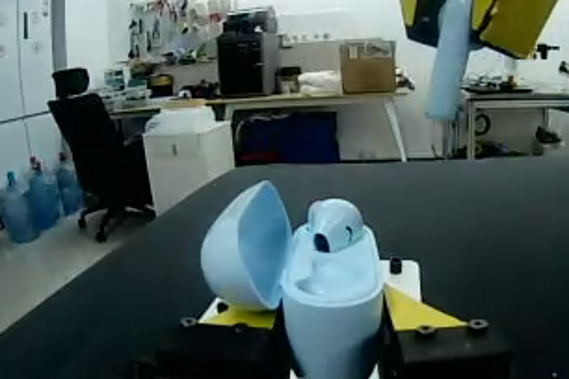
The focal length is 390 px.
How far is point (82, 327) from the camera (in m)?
0.240
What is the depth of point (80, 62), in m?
3.005
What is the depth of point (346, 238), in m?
0.104
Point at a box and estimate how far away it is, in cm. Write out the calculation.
Pixel: (369, 58)
Edge pixels: (341, 66), (395, 66)
Apparent size = 395 - 341 = 54 px
True size ≈ 34.4 cm
Depth = focal length · true size / apparent size = 390 · 34.4 / 54 = 248.4 cm
